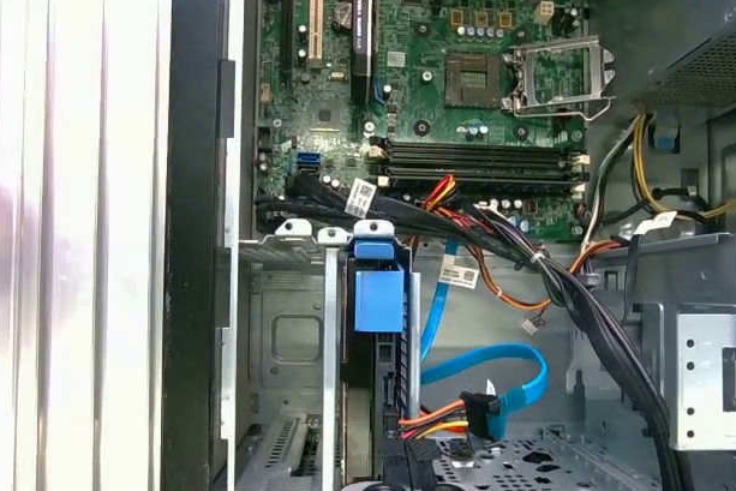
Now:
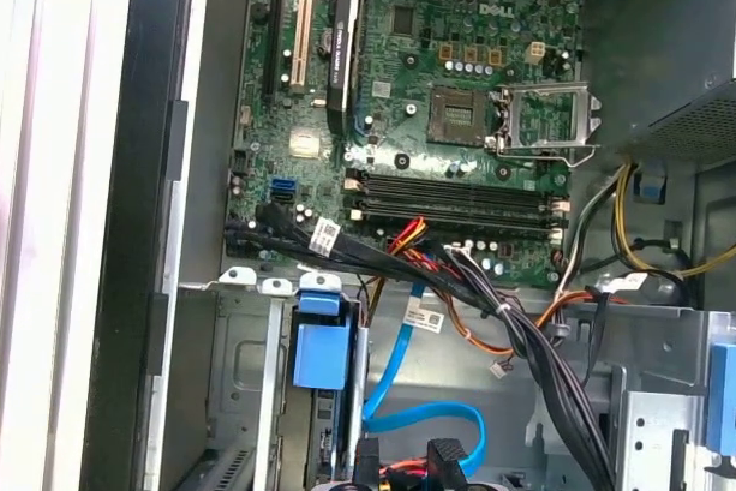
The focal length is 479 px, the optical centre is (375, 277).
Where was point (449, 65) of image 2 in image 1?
[461, 30]
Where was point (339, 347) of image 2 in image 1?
[395, 291]
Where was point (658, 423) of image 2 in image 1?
[707, 343]
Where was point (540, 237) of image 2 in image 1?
[563, 191]
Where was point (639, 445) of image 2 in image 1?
[690, 366]
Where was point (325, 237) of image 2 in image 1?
[362, 198]
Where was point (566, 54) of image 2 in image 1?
[574, 11]
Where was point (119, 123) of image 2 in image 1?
[172, 83]
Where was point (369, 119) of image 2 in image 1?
[387, 88]
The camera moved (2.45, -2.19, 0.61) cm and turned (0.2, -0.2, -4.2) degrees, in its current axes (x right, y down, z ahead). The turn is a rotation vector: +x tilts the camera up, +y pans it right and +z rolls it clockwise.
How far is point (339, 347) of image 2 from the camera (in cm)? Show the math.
Same point in image 1: (395, 291)
Lens distortion: small
Without the rotation = (395, 291) rotated by (-0.2, 0.2, 4.2) degrees = (396, 294)
Disparity in x = 396 - 339 = 57 px
Pixels from centre = 396 - 375 = 21 px
Depth = (focal length * move right - pixels from centre * move ahead) / disparity = (479 * 2.45 - 21 * 0.61) / 57 = (1173.55 - 12.81) / 57 = 1160.74 / 57 = 20.4 cm
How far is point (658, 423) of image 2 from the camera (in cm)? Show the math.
Same point in image 1: (707, 343)
Lens distortion: small
Without the rotation = (707, 343) rotated by (-0.2, 0.2, 4.2) degrees = (704, 369)
Disparity in y = 369 - 423 = -54 px
Pixels from centre = 369 - 277 = 92 px
Depth = (focal length * move down - pixels from centre * move ahead) / disparity = (479 * (-2.19) - 92 * 0.61) / (-54) = (-1049.01 - 56.12) / (-54) = -1105.13 / (-54) = 20.5 cm
